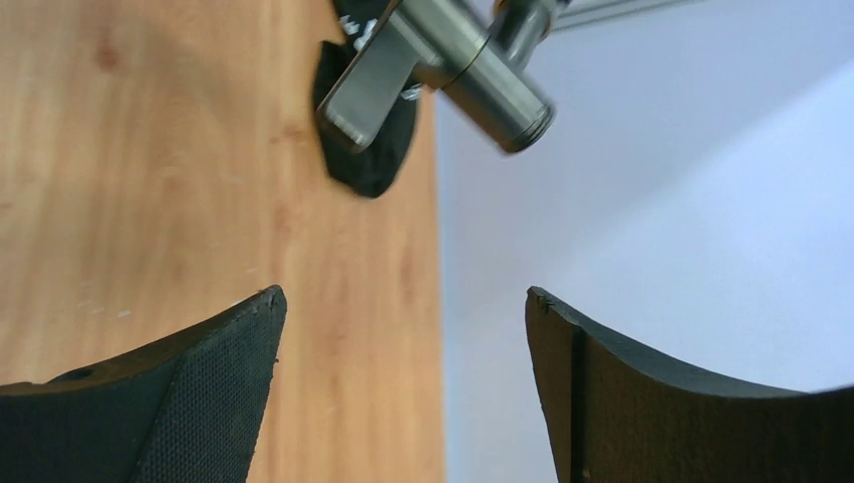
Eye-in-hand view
Ignoring left-right and up-down, how far ahead of the fingers along the approach axis is the dark-grey metal faucet seen at column 431, row 44?
2.1 inches
How far should the hand move laterally to line up with the dark-grey metal faucet seen at column 431, row 44?
Right by 0.3 inches
